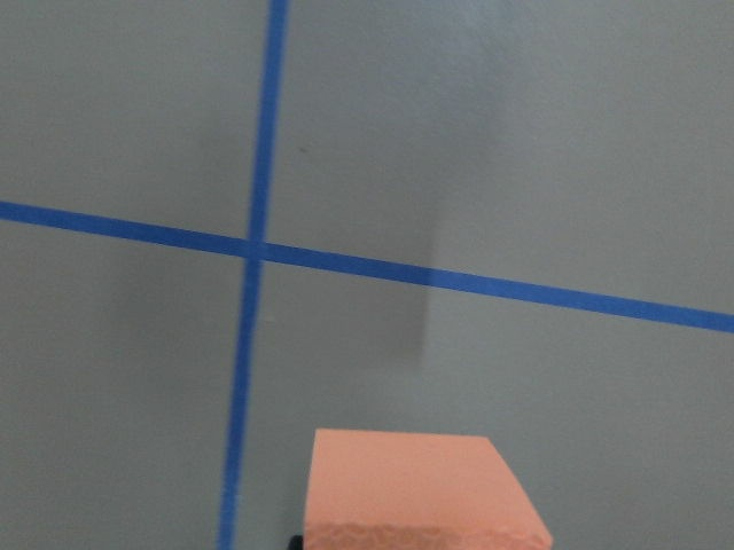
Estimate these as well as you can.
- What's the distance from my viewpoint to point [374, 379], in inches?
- 11.4 in
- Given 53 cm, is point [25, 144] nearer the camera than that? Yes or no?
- yes
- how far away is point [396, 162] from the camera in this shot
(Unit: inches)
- 10.8 in
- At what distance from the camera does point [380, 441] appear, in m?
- 0.173 m
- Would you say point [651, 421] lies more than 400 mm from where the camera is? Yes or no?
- no
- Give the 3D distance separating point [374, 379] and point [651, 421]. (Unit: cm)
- 15.4 cm
